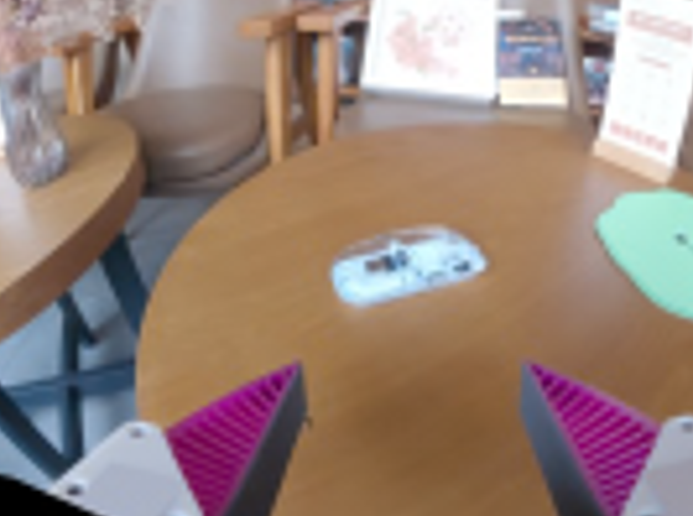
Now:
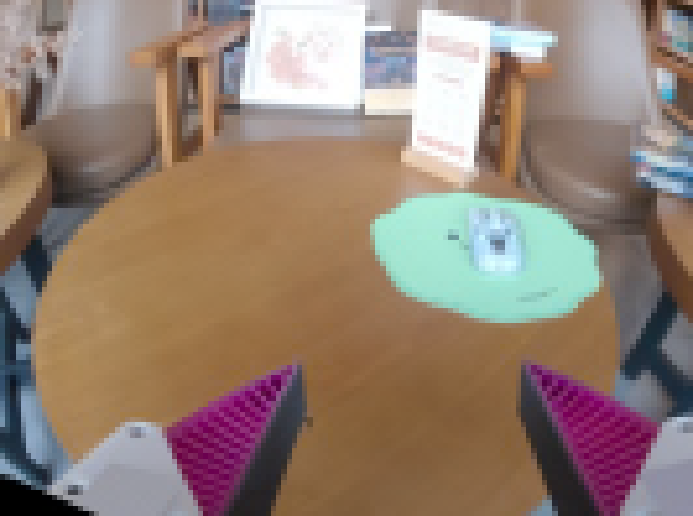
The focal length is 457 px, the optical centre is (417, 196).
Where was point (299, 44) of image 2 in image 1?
[425, 27]
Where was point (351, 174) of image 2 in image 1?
[543, 165]
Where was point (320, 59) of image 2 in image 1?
[449, 45]
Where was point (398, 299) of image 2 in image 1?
[658, 315]
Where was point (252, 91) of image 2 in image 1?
[373, 75]
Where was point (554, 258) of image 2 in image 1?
out of view
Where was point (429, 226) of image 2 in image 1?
[654, 227]
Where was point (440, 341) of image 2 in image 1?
out of view
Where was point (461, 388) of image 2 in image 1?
out of view
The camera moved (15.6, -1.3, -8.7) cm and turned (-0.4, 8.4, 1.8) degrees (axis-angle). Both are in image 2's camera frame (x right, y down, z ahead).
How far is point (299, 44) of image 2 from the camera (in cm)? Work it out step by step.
Same point in image 1: (425, 27)
Lens distortion: too large to triangulate
Estimated depth ≈ 107.4 cm
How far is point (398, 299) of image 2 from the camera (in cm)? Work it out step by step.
Same point in image 1: (658, 315)
Lens distortion: too large to triangulate
Estimated depth ≈ 41.6 cm
